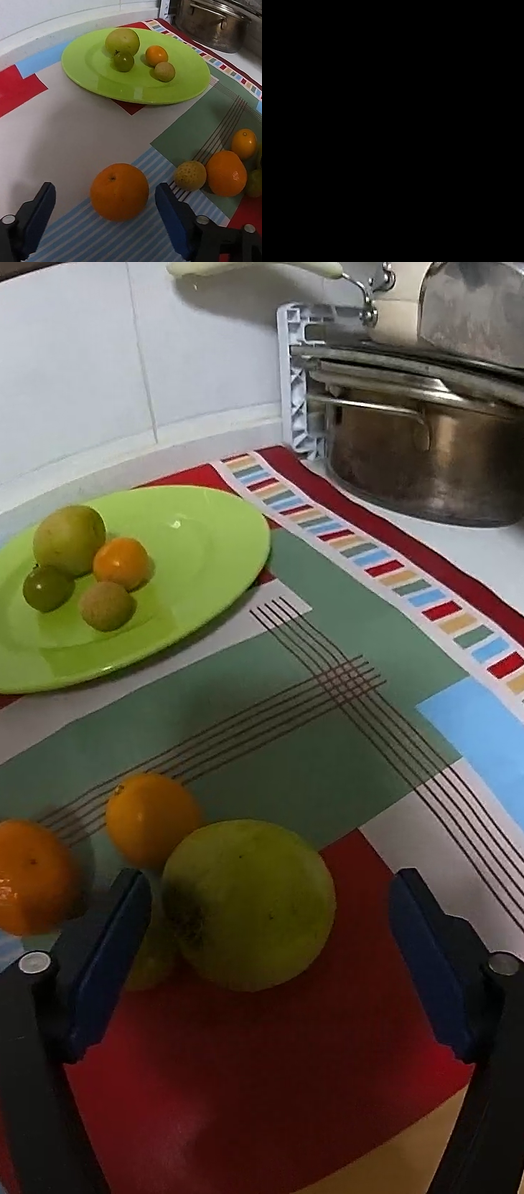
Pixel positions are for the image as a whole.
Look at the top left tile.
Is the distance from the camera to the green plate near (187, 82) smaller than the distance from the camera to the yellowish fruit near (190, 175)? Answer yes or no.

no

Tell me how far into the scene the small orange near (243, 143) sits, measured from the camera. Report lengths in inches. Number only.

6.0

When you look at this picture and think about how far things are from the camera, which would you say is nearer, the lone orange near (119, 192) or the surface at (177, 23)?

lone orange near (119, 192)

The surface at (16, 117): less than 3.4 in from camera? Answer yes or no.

no

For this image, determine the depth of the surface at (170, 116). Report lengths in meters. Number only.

0.196

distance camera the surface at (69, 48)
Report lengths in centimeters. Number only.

23.8

